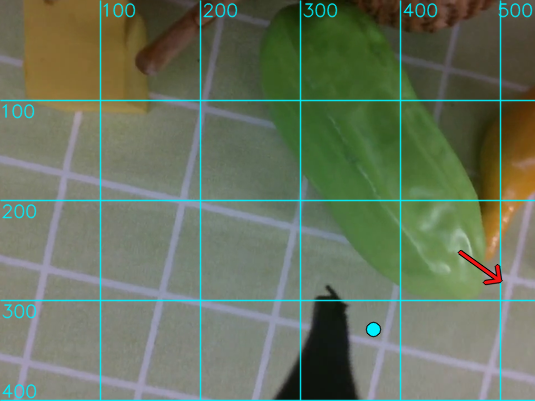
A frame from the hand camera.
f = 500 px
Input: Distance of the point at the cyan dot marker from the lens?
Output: 215 millimetres
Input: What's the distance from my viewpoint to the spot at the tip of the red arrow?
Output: 220 millimetres
